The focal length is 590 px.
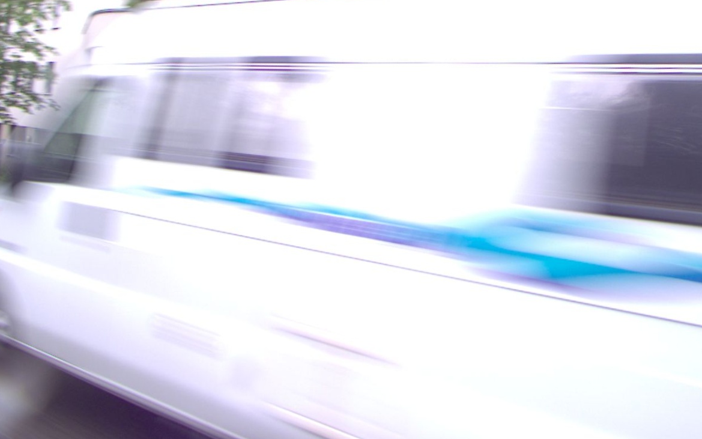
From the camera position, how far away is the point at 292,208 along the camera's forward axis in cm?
249

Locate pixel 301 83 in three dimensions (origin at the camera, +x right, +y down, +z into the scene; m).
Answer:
(-0.22, -0.58, 2.61)

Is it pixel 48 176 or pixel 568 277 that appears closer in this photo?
pixel 568 277

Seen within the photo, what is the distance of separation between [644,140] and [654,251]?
1937 mm

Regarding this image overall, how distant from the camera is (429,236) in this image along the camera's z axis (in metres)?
2.18

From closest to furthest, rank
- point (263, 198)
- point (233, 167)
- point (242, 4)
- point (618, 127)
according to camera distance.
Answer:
point (263, 198), point (233, 167), point (242, 4), point (618, 127)

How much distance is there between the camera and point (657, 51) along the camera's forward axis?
1902 millimetres

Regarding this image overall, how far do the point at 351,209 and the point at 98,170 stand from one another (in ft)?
5.11

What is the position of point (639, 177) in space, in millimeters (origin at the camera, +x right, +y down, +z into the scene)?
(1703, -242, 3484)

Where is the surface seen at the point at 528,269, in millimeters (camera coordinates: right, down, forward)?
(581, 156, 1955)

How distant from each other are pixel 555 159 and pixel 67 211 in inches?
102

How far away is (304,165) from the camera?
241 centimetres

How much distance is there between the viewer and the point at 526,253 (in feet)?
6.50

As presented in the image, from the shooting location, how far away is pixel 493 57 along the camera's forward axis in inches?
85.9

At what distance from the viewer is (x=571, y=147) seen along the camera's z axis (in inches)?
78.3

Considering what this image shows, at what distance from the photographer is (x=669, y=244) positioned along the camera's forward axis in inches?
70.8

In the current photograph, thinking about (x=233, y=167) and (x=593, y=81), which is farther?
(x=233, y=167)

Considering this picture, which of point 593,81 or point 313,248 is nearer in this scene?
point 593,81

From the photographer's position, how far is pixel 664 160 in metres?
3.42

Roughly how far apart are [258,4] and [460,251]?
62.2 inches

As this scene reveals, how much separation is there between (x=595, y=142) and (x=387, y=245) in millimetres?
1925

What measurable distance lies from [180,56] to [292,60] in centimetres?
73

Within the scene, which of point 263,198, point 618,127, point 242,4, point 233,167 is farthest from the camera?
point 618,127
